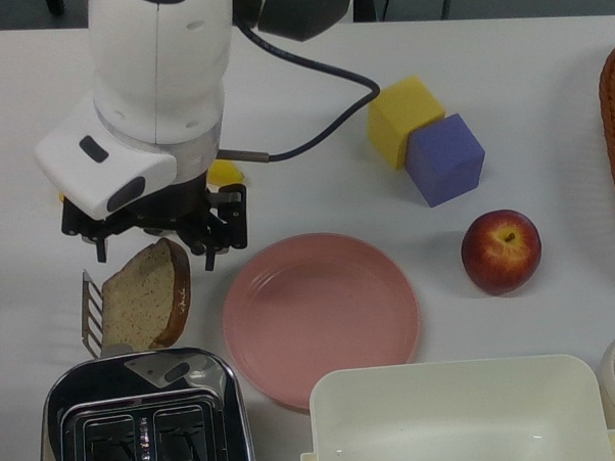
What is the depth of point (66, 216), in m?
0.735
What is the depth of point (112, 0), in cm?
51.4
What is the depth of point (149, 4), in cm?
50.9
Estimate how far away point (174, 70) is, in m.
0.547
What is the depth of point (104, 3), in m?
0.520
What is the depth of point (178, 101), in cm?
57.5
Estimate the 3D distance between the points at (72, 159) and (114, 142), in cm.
3.1
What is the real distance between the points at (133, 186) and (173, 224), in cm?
11.7
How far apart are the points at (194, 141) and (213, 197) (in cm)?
12.1
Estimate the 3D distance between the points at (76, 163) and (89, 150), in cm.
1.2
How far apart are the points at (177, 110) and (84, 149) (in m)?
0.076
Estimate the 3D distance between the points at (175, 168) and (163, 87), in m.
0.081
